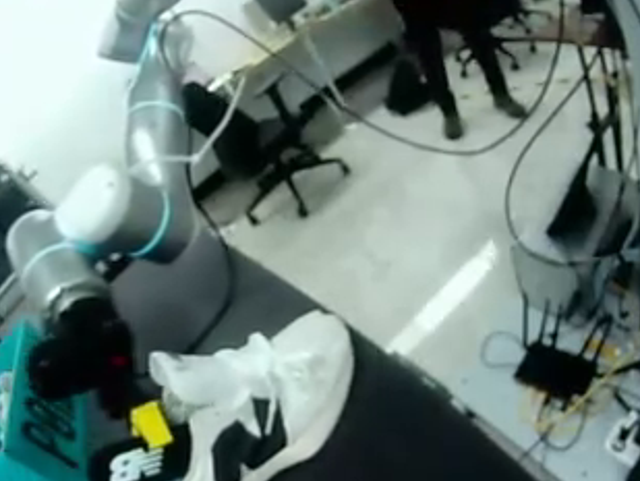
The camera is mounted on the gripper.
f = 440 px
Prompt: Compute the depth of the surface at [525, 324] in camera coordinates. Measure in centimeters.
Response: 110.3 centimeters

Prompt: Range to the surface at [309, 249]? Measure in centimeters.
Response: 216.7 centimeters

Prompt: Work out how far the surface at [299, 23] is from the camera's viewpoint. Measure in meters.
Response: 3.158 meters

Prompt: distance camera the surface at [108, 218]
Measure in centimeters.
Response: 46.8 centimeters

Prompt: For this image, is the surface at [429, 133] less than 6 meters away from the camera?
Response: yep

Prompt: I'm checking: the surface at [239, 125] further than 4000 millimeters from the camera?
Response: nope

